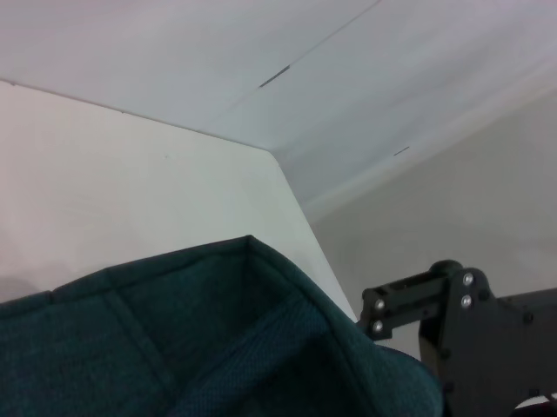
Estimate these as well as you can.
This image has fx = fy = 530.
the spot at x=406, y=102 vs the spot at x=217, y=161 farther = spot at x=406, y=102
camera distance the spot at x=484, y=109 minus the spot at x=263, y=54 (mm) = 628
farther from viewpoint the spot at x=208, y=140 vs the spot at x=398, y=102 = spot at x=398, y=102
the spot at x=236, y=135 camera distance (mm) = 724
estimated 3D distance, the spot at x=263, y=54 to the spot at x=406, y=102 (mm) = 420
